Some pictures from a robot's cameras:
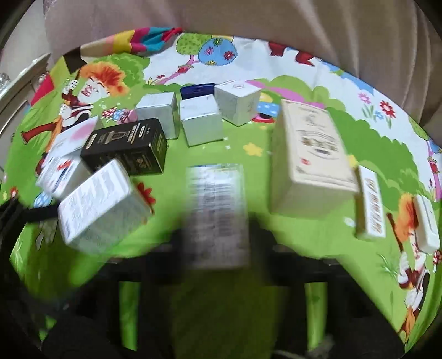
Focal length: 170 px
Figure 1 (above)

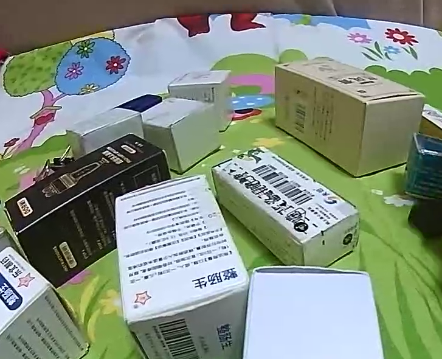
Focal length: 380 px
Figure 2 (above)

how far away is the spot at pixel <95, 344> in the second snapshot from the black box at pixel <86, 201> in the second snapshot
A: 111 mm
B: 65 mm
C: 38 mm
B: 65 mm

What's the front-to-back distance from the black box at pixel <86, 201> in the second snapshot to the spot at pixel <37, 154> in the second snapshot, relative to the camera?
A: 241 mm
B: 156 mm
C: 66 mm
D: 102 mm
B: 156 mm

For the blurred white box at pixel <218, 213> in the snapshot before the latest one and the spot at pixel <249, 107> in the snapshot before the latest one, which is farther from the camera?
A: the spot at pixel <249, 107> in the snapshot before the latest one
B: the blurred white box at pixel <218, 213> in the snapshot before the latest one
A: the spot at pixel <249, 107> in the snapshot before the latest one

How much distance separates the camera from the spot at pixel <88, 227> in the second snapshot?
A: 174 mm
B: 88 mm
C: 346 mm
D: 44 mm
A: 174 mm

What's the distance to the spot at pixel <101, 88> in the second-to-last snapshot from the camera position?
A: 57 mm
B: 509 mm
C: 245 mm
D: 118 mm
C: 245 mm

